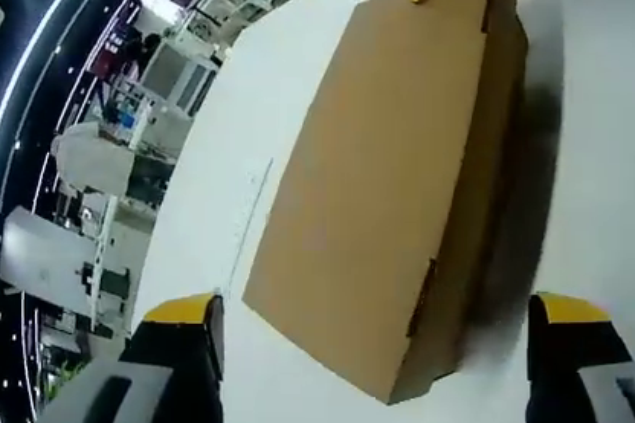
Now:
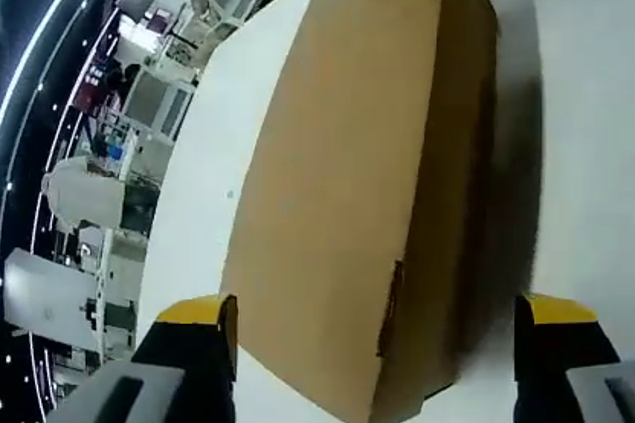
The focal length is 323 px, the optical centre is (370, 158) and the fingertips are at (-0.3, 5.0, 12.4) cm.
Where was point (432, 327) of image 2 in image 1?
[447, 317]
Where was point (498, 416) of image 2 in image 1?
[507, 407]
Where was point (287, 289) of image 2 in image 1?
[325, 277]
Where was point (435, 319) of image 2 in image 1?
[450, 311]
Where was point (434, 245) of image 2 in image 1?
[461, 243]
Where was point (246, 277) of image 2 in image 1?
[279, 261]
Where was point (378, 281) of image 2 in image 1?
[409, 274]
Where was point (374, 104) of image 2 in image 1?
[421, 122]
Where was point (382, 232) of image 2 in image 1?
[417, 233]
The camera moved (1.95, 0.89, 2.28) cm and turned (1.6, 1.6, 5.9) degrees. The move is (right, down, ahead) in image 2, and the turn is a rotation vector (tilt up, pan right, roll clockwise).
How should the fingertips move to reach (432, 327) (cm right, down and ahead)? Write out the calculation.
Same point in image 1: (447, 317)
Lens distortion: too large to triangulate
Depth by eye ≈ 13.1 cm
Right of the camera ≈ 2.9 cm
Down from the camera ≈ 7.7 cm
Offset = (right, down, depth) - fingertips = (2.9, 7.7, 13.1) - (-0.3, 5.0, 12.4) = (3.2, 2.7, 0.7) cm
Between the fingers? no
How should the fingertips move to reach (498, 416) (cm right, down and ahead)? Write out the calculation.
Same point in image 1: (507, 407)
Lens distortion: too large to triangulate
Depth by eye ≈ 13.5 cm
Right of the camera ≈ 7.7 cm
Down from the camera ≈ 15.4 cm
Offset = (right, down, depth) - fingertips = (7.7, 15.4, 13.5) - (-0.3, 5.0, 12.4) = (8.0, 10.4, 1.1) cm
Between the fingers? no
